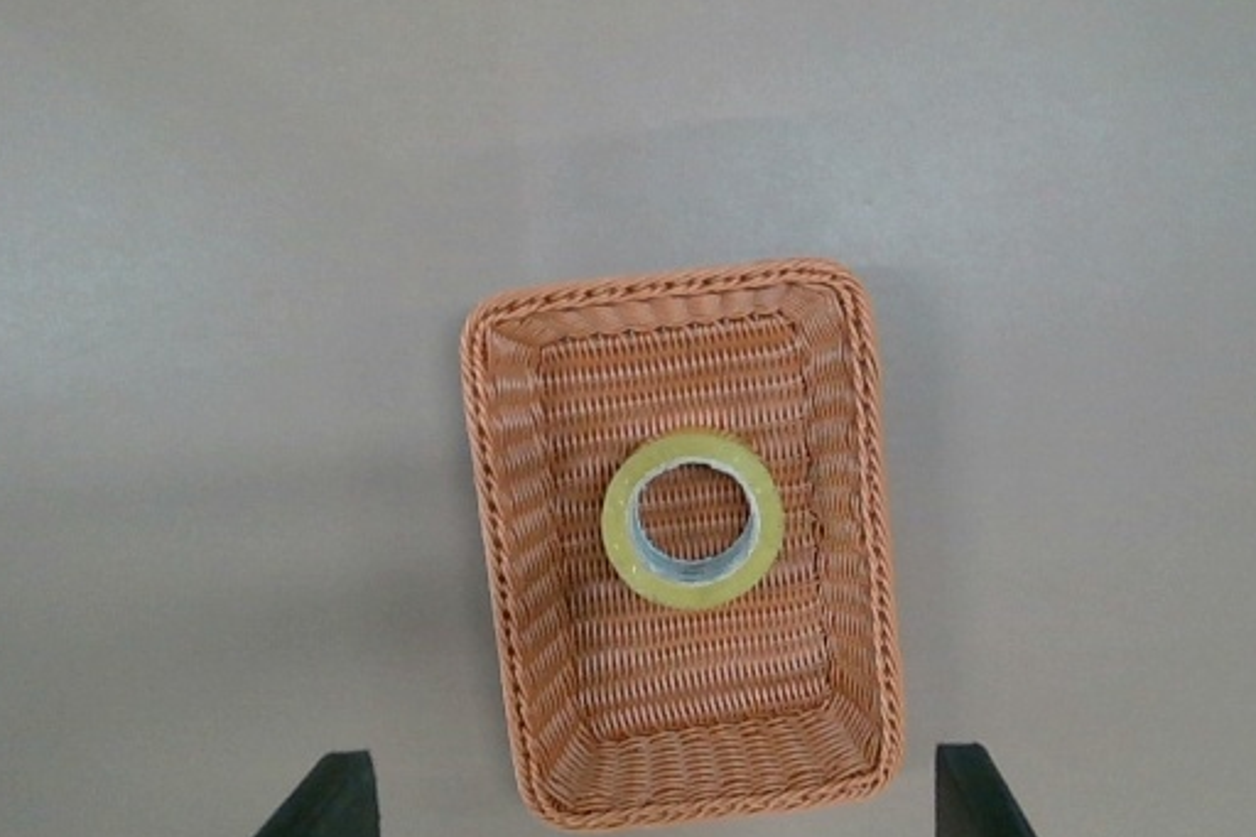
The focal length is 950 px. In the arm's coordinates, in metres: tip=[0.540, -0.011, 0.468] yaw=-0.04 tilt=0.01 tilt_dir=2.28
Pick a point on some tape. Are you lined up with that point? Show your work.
Tape: at (690, 585)
Going straight down, the gripper lands at: (699, 438)
Error right in the picture ≈ -0.006 m
Error up in the picture ≈ -0.090 m
Picture right, in the arm's axes = (cos(yaw), sin(yaw)) = (cos(-0.04), sin(-0.04)) = (0.999, -0.040)
Picture up, in the arm's axes = (-sin(yaw), cos(yaw)) = (0.040, 0.999)
Move = error right × picture right + error up × picture up = -0.006 × (0.999, -0.040) + (-0.090) × (0.040, 0.999) = (-0.010, -0.090) m
Target = tip + move = (0.540, -0.011) + (-0.010, -0.090) = (0.530, -0.101) m
Distance to move = √((-0.010)² + (-0.090)²) = 0.091 m
Lined up (within 0.02 m)? 0.091 ≥ 0.02, so no
